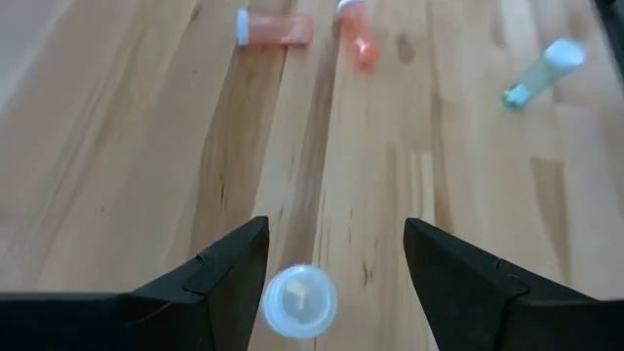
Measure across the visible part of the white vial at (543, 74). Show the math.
Physical size ≈ 2.3 cm
Opposite edges: (535, 63), (551, 85)
Apparent size = √((551 − 535)² + (85 − 63)²) = 27 px
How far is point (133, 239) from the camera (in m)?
0.19
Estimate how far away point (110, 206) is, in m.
0.20
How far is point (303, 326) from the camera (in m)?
0.19
